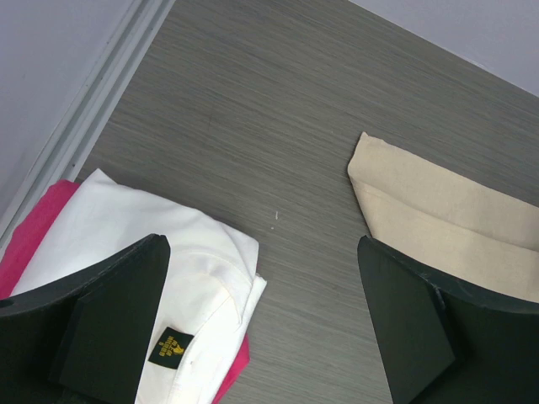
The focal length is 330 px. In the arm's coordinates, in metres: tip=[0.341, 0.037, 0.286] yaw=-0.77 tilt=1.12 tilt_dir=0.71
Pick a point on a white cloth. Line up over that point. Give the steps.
White cloth: pixel (212, 290)
Spot straight below the gripper: (226, 267)
Gap right in the image: about -0.014 m
Gap up in the image: about -0.025 m
Image right, in the arm's axes = (cos(yaw), sin(yaw)) = (cos(-0.77), sin(-0.77)) = (0.718, -0.696)
Image up, in the arm's axes = (-sin(yaw), cos(yaw)) = (0.696, 0.718)
Move = gap right * image right + gap up * image up = -0.014 * (0.718, -0.696) + (-0.025) * (0.696, 0.718) = (-0.027, -0.008) m
Goal = tip + move = (0.341, 0.037) + (-0.027, -0.008) = (0.314, 0.029) m
Length of the move = sqrt((-0.027)^2 + (-0.008)^2) = 0.028 m
Lined up already (within 0.02 m)? 0.028 >= 0.02, so no
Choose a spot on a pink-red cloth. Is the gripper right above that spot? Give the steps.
Pink-red cloth: pixel (29, 235)
Spot straight below the gripper: (226, 267)
Gap right in the image: about -0.203 m
Gap up in the image: about 0.031 m
Image right, in the arm's axes = (cos(yaw), sin(yaw)) = (cos(-0.77), sin(-0.77)) = (0.718, -0.696)
Image up, in the arm's axes = (-sin(yaw), cos(yaw)) = (0.696, 0.718)
Move = gap right * image right + gap up * image up = -0.203 * (0.718, -0.696) + 0.031 * (0.696, 0.718) = (-0.124, 0.164) m
Goal = tip + move = (0.341, 0.037) + (-0.124, 0.164) = (0.217, 0.201) m
Length of the move = sqrt((-0.124)^2 + 0.164^2) = 0.206 m
Lined up (within 0.02 m)? 0.206 >= 0.02, so no
